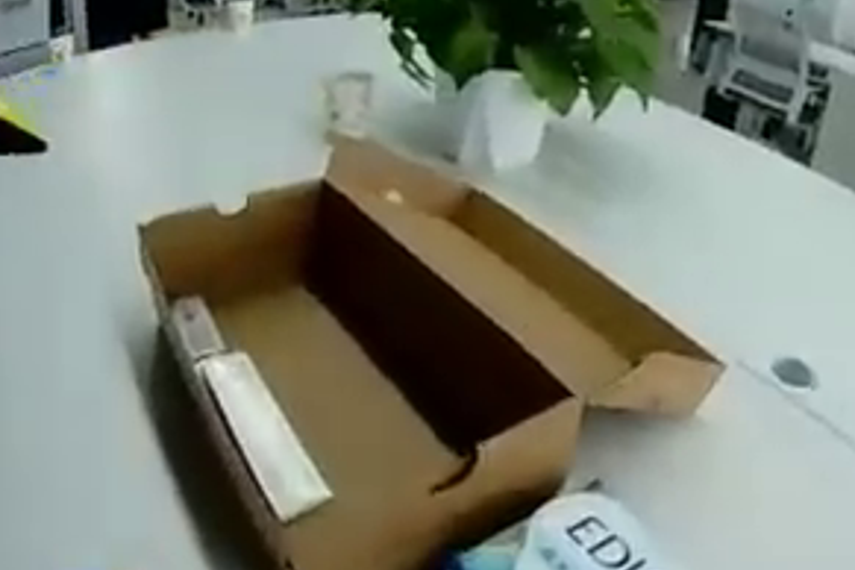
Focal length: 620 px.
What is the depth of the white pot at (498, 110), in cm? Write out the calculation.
True size ≈ 11.4 cm
Edge pixels: (453, 120), (545, 120)
Size in the image = 545 - 453 = 92 px
Distance from the camera = focal length · true size / size in the image = 620 · 11.4 / 92 = 76.8 cm
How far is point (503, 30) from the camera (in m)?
0.616
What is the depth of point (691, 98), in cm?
396.4
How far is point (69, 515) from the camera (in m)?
0.292
